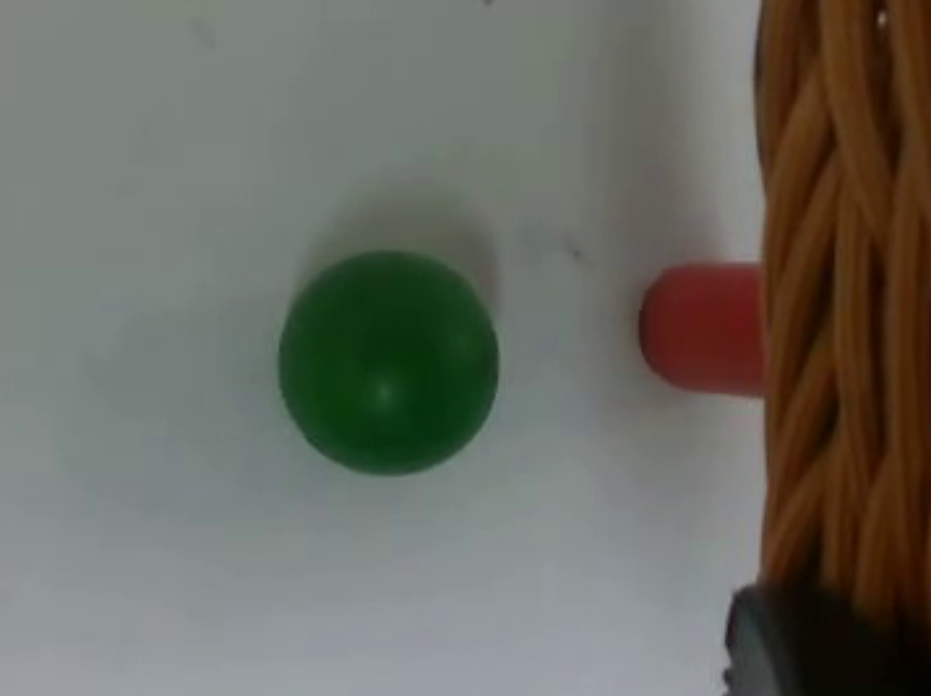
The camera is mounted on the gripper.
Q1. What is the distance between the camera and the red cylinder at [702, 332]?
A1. 334 mm

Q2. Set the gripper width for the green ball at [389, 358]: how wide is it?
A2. 43 mm

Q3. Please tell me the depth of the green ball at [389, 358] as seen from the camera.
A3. 298 mm

